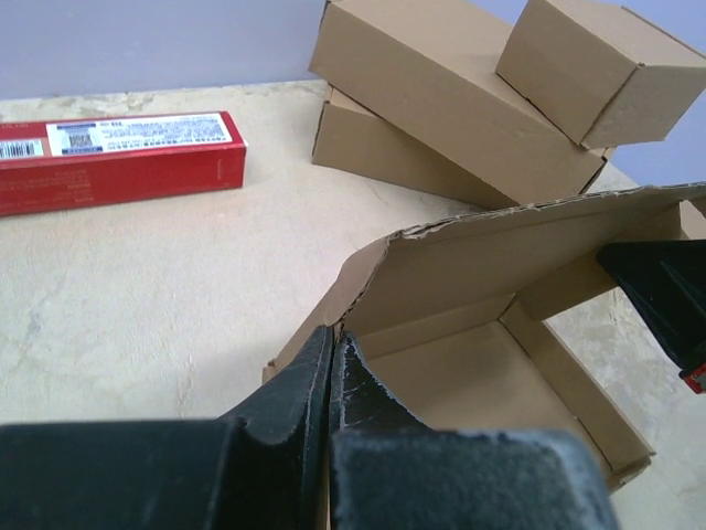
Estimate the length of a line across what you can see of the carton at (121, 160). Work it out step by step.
Actual size ≈ 6.3 cm
Opposite edges: (119, 116), (124, 202)
Apparent size = √((124 − 119)² + (202 − 116)²) = 86 px
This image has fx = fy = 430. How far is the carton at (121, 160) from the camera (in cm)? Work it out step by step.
Depth = focal length × actual size / apparent size = 430 × 6.3 / 86 = 31.5 cm
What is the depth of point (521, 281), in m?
0.267
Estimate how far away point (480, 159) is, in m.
0.346
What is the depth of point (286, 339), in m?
0.282
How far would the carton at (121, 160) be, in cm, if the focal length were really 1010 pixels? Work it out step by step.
Depth = focal length × actual size / apparent size = 1010 × 6.3 / 86 = 74.0 cm
